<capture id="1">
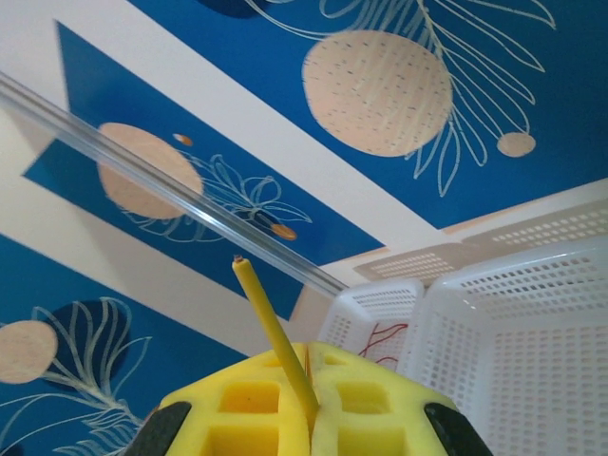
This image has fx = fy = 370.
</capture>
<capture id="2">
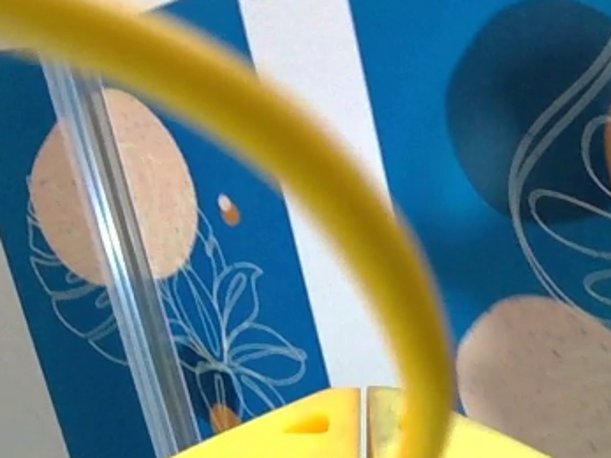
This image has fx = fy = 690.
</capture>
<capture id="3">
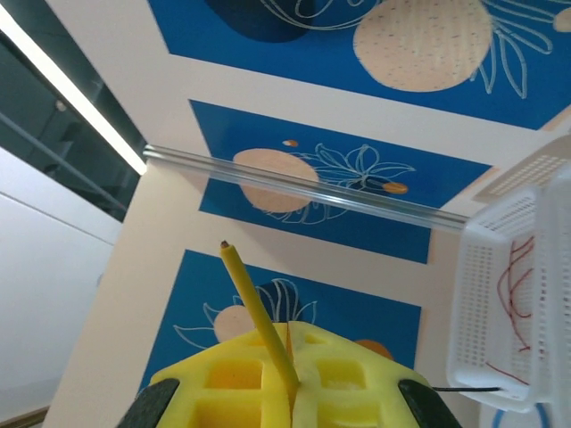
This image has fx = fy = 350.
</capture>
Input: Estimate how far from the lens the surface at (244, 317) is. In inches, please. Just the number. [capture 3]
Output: 33.8
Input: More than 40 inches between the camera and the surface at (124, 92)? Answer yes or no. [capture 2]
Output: no
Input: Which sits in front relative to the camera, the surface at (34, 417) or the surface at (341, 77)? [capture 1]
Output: surface at (341, 77)
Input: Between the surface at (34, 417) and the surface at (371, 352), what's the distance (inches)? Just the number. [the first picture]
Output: 23.9
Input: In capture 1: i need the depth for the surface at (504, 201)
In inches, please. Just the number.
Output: 18.4
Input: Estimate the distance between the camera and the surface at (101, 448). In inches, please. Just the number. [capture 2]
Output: 33.2
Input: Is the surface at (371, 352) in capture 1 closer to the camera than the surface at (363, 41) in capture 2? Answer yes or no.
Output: no
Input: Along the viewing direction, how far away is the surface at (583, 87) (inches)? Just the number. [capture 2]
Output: 17.4
